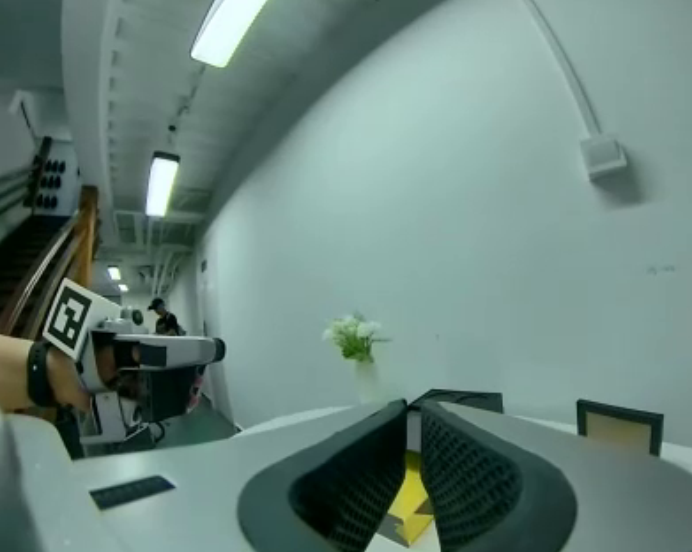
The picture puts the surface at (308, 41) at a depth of 1.3 m.
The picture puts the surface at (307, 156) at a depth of 1.3 m.
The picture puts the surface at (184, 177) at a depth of 2.6 m.
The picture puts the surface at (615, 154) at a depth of 0.3 m.
